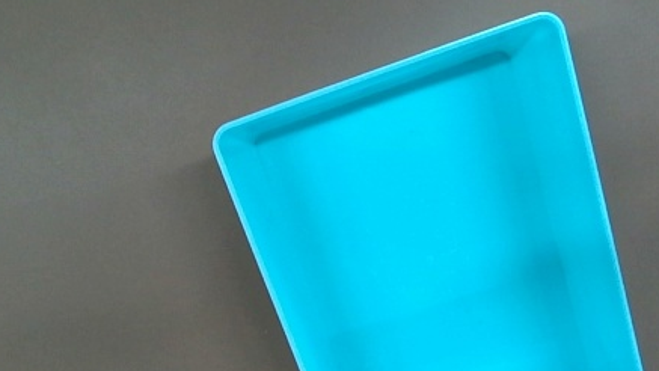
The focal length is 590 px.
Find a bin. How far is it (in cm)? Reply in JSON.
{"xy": [441, 279], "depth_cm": 51.4}
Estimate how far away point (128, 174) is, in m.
0.50
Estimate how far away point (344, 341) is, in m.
0.53
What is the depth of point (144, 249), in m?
0.51
